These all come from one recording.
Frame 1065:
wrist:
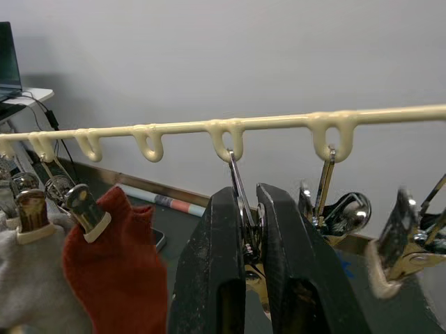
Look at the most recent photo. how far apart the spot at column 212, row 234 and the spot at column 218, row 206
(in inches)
0.5

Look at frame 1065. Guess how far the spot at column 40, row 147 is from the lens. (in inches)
6.0

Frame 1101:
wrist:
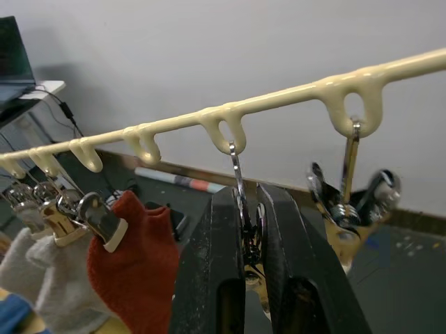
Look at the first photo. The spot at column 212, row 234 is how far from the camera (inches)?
2.7

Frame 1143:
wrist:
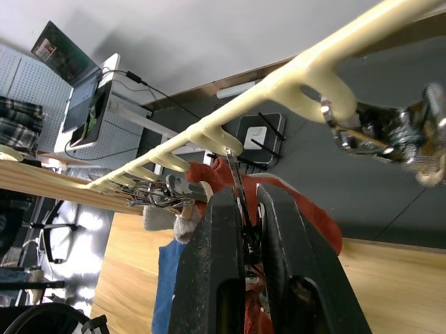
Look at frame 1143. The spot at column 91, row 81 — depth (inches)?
46.8

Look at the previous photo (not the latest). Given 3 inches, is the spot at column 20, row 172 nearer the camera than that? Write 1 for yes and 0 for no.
0

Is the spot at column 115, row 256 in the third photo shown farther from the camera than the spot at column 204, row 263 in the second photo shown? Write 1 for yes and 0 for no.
1

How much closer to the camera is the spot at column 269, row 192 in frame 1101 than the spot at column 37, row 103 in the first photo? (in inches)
32.8

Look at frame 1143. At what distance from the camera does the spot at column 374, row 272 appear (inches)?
10.1

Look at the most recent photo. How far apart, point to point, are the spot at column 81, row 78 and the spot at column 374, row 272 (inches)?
55.0

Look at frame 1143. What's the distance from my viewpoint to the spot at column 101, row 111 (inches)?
40.9

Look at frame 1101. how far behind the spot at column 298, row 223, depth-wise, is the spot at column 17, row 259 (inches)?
5.8

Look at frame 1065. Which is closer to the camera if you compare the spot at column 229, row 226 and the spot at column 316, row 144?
spot at column 229, row 226

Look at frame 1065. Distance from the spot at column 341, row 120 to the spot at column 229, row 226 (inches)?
2.2

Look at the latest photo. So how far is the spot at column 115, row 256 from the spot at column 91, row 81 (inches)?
34.8

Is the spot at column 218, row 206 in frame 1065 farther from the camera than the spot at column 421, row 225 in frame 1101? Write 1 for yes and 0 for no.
0

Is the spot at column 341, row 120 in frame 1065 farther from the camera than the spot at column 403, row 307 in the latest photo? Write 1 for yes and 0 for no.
0

